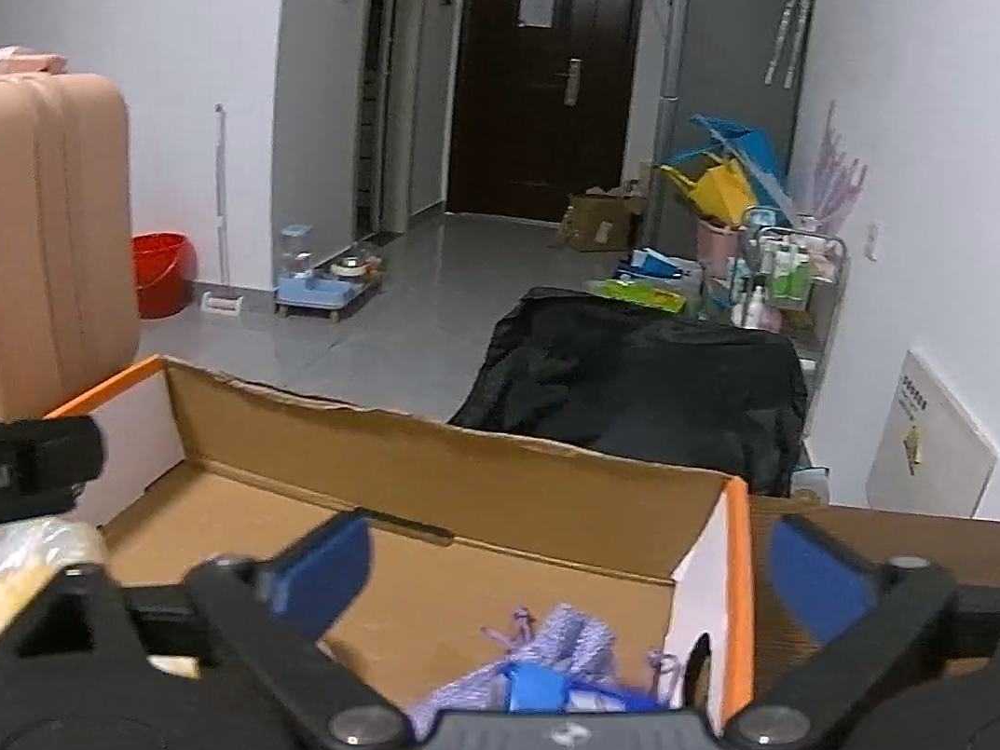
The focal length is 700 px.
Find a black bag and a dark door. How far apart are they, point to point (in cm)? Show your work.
Black bag: pixel (637, 376), depth ≈ 107.1 cm
Dark door: pixel (549, 78), depth ≈ 432.8 cm
Difference in the image plane ≈ 189.6 cm
Depth difference = 432.8 - 107.1 = 325.7 cm
Total distance = sqrt(difference in the image plane^2 + depth difference^2) = sqrt(189.6^2 + 325.7^2) = 376.9 cm
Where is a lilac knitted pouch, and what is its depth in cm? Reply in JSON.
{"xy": [563, 647], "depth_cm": 23.1}
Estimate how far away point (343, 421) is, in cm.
34.2
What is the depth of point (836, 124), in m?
1.99
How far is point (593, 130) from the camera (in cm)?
443.5
